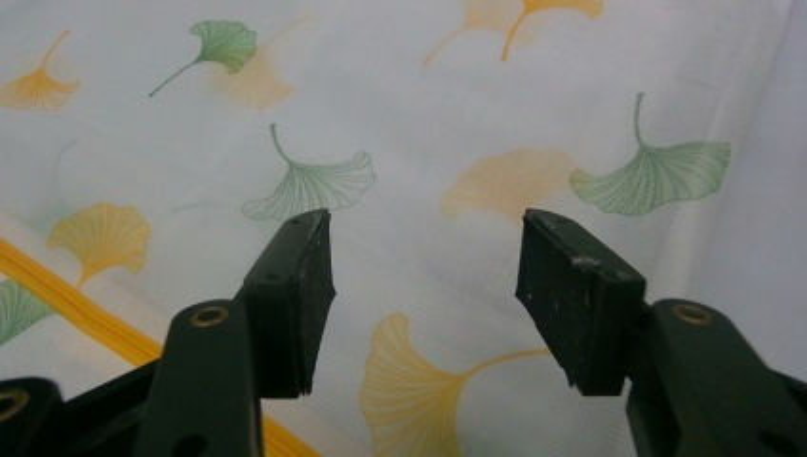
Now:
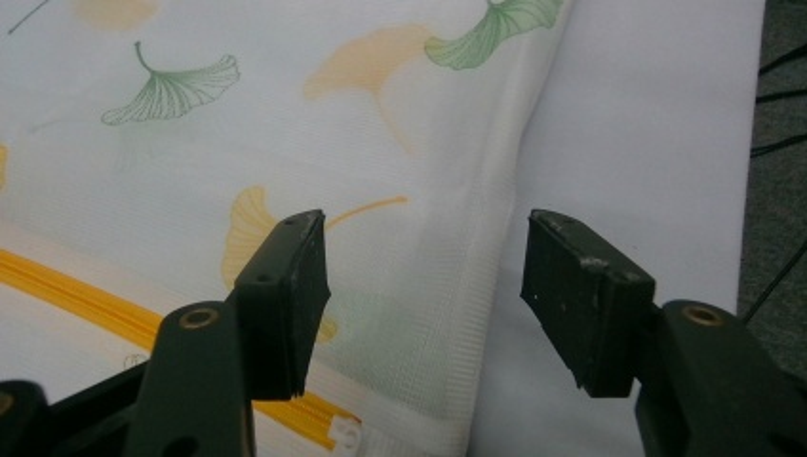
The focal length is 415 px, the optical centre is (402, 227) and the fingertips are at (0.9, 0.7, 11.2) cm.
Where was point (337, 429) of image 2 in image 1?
out of view
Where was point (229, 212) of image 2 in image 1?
[369, 338]
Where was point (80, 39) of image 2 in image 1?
[219, 114]
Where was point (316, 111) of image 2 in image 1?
[456, 231]
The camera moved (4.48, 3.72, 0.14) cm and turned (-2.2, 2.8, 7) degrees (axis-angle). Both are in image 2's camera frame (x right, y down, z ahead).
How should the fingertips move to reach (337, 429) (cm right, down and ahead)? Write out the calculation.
Match in image 1: out of view, so can't triangulate
Estimated depth ≈ 12.1 cm
Right of the camera = (x - centre x) × depth / focal length = (337 - 402) × 12.1 / 415 = -1.9 cm
Down from the camera = (y - centre y) × depth / focal length = (429 - 227) × 12.1 / 415 = 5.9 cm
Offset = (right, down, depth) - fingertips = (-1.9, 5.9, 12.1) - (0.9, 0.7, 11.2) = (-2.8, 5.2, 0.9) cm
Between the fingers? no
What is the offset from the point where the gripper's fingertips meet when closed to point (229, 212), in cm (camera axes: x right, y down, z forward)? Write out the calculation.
Match in image 1: (369, 338)
Lens distortion: small
Corrected for the turn = (369, 338) rotated by (2.2, -2.8, -7) degrees = (362, 326)
Parallax in x = 362 - 229 = 133 px
Pixels from centre = 362 - 402 = -40 px
Depth = (focal length × move right - pixels from centre × move ahead) / parallax = (415 × 4.48 - (-40) × 0.14) / 133 = (1859.2 - (-5.6)) / 133 = 1864.8 / 133 = 14.0 cm
Right of the camera = (x - centre x) × depth / focal length = (229 - 402) × 14.0 / 415 = -5.8 cm
Down from the camera = (y - centre y) × depth / focal length = (212 - 227) × 14.0 / 415 = -0.5 cm
Offset = (right, down, depth) - fingertips = (-5.8, -0.5, 14.0) - (0.9, 0.7, 11.2) = (-6.7, -1.2, 2.8) cm
Between the fingers? no
